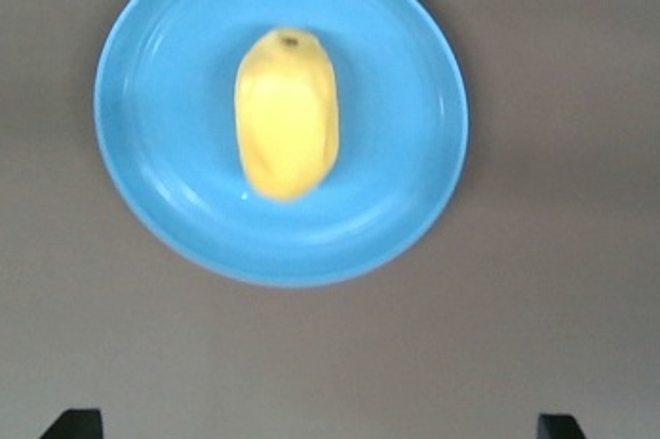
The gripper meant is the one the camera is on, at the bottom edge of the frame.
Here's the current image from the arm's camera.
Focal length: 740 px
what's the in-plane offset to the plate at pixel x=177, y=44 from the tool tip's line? 9.2 centimetres left and 9.5 centimetres up
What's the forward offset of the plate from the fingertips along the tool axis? 24.1 centimetres
